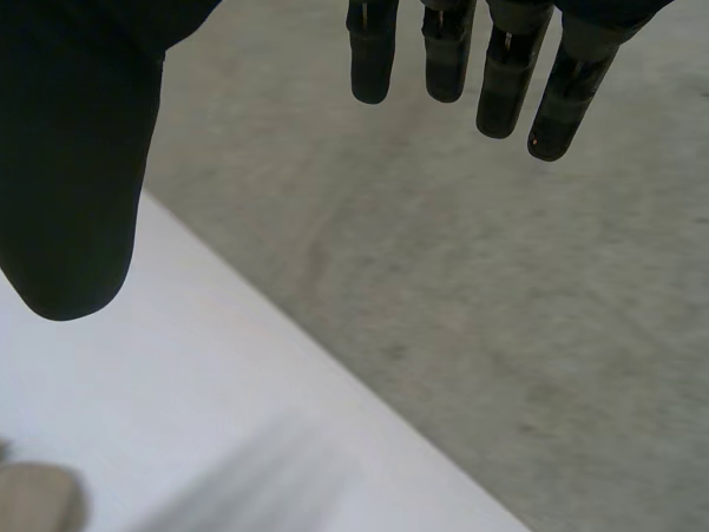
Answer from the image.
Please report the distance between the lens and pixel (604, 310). 0.581 meters from the camera.
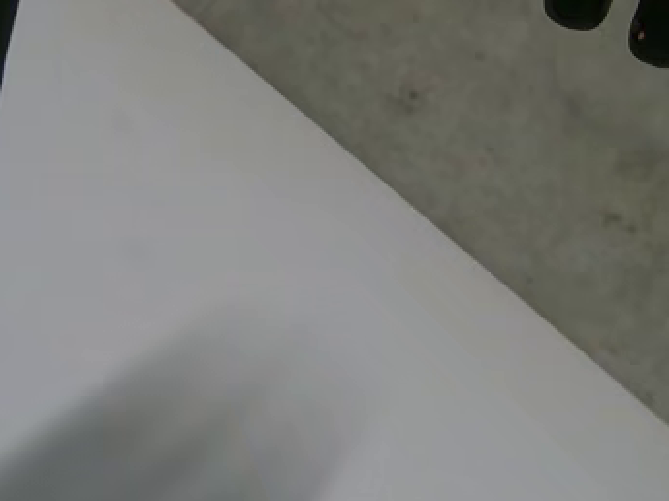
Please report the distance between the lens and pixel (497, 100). 0.644 meters from the camera.
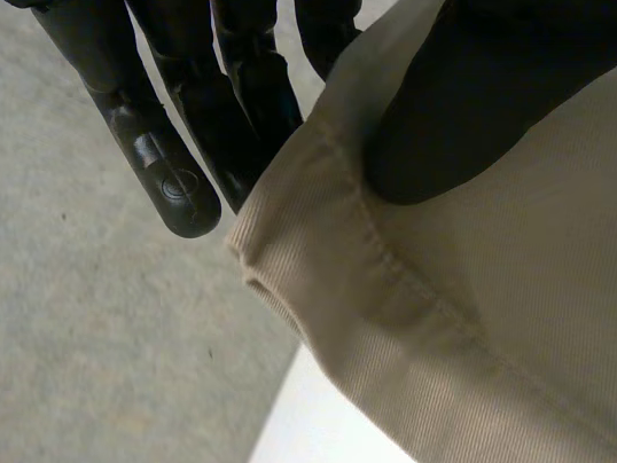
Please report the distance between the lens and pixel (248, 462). 0.537 meters from the camera.
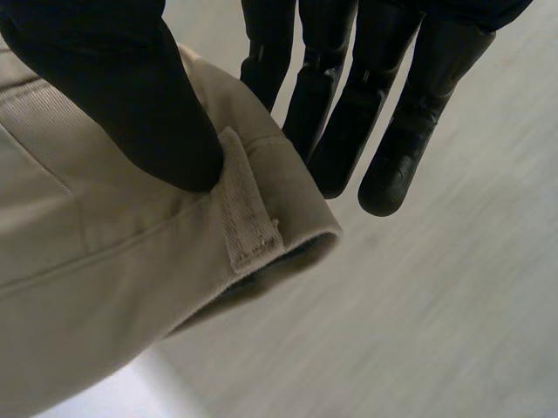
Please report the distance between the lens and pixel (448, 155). 0.519 meters from the camera.
